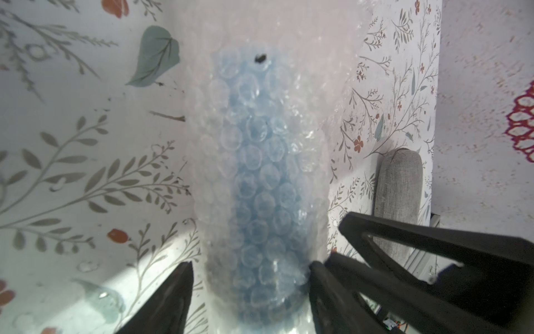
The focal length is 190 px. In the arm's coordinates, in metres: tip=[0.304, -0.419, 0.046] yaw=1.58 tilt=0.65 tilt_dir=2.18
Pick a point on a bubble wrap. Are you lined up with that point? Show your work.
Bubble wrap: pixel (269, 54)
Going straight down, the gripper lands at: (254, 270)
Offset right in the image: about 0.002 m
Offset up in the image: about 0.095 m
Image right, in the arm's axes = (cos(yaw), sin(yaw)) = (cos(1.58), sin(1.58)) = (-0.009, 1.000)
Image up, in the arm's axes = (-sin(yaw), cos(yaw)) = (-1.000, -0.009)
Move = offset right * image right + offset up * image up = 0.002 * (-0.009, 1.000) + 0.095 * (-1.000, -0.009) = (-0.095, 0.001) m
New position = tip + move = (0.304, -0.419) + (-0.095, 0.001) = (0.209, -0.418) m
Distance to move = sqrt((-0.095)^2 + 0.001^2) = 0.095 m
Lined up (within 0.02 m)? 0.095 >= 0.02, so no
